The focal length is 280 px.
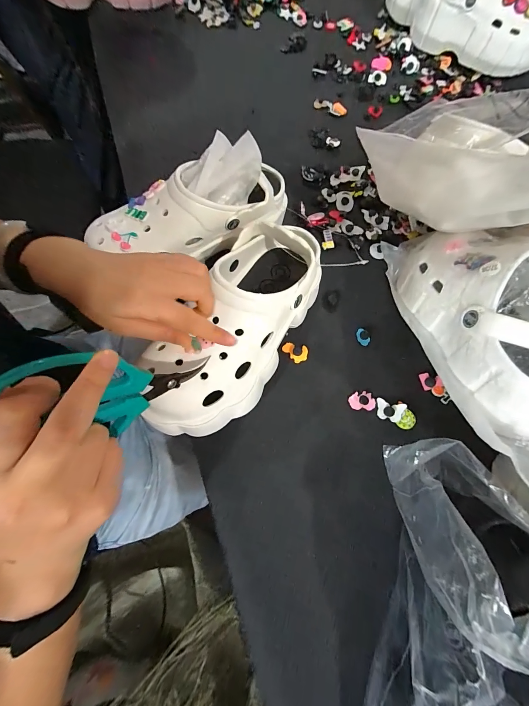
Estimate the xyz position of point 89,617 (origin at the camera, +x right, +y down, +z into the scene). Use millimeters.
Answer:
(-304, 461, 494)

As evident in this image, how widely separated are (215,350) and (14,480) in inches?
6.65

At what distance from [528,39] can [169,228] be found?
73.3 centimetres

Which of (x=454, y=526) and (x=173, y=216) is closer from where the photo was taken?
(x=454, y=526)

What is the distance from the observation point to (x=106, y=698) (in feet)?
1.37

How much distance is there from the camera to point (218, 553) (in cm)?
56.4

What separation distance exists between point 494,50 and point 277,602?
3.066ft

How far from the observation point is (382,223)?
0.43 m

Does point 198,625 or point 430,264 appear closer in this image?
point 430,264

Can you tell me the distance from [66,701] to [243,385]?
23.31 inches

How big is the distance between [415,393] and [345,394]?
0.09m

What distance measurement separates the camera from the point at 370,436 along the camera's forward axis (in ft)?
1.06

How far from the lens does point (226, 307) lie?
0.884 feet

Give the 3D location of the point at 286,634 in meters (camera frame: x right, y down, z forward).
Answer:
(0.020, 0.265, 0.266)

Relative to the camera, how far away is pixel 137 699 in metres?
0.41

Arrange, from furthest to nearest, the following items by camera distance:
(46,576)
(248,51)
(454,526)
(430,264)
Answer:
(248,51)
(430,264)
(454,526)
(46,576)

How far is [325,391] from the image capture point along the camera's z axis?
345 mm

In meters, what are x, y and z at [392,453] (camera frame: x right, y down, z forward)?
(0.111, 0.087, 0.246)

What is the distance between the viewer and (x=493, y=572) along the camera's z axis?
0.583 feet

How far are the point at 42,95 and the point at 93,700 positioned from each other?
1693 mm

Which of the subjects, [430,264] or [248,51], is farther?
[248,51]

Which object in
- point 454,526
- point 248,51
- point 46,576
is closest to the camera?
point 46,576

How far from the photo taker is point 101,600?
0.53m
